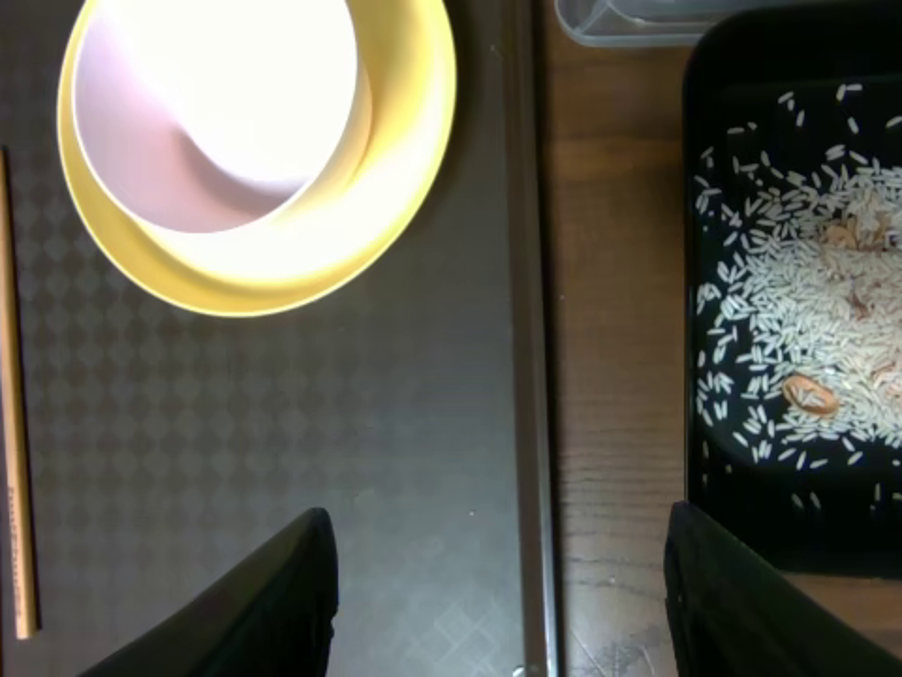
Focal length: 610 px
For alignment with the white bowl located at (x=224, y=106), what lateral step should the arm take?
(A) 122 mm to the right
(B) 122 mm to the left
(B)
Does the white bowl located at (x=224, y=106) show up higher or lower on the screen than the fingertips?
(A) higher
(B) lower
(A)
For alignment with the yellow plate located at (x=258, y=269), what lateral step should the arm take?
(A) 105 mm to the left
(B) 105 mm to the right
(A)
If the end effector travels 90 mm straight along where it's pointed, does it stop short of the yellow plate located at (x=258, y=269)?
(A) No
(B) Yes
(B)
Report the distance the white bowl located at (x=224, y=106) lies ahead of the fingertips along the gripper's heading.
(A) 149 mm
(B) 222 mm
(B)
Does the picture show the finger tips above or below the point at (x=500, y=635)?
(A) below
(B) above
(B)
